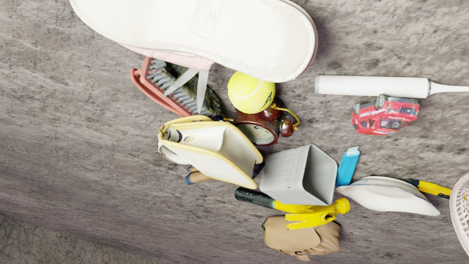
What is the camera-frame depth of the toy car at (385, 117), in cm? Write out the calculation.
Edge pixels: (351, 113), (418, 113)
True size across the line of sight: about 8.9 cm
Size in the image = 418 - 351 = 67 px
Focal length: about 380 px
Depth = focal length * true size / size in the image = 380 * 8.9 / 67 = 50.5 cm
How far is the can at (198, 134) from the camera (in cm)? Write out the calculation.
Edge pixels: (165, 129), (222, 142)
True size across the line of sight: about 10.7 cm
Size in the image = sqrt((222 - 165)^2 + (142 - 129)^2) = 58 px
Depth = focal length * true size / size in the image = 380 * 10.7 / 58 = 70.1 cm
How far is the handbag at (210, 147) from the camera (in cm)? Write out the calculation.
Edge pixels: (157, 132), (262, 161)
True size across the line of sight: about 17.5 cm
Size in the image = sqrt((262 - 157)^2 + (161 - 132)^2) = 109 px
Depth = focal length * true size / size in the image = 380 * 17.5 / 109 = 61.0 cm
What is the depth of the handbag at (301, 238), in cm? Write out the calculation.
Edge pixels: (263, 235), (339, 244)
True size across the line of sight: about 20.6 cm
Size in the image = sqrt((339 - 263)^2 + (244 - 235)^2) = 77 px
Depth = focal length * true size / size in the image = 380 * 20.6 / 77 = 101.7 cm
